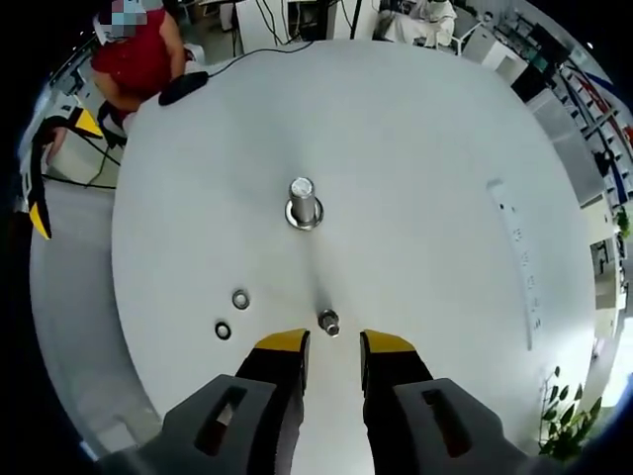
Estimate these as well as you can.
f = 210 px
nearer of the white table located at <416, 148> and the large bolt located at <303, 203> ... the large bolt
the small bolt located at <327, 322> observed depth ... 18.5 cm
farther one between the spot at pixel <167, 317> and the spot at pixel <472, 226> ... the spot at pixel <472, 226>
line length the large bolt located at <303, 203> to the white table located at <416, 148> ... 19.3 cm
distance camera to the spot at pixel <455, 172> ... 24.2 cm
the spot at pixel <303, 173> observed depth ... 22.7 cm
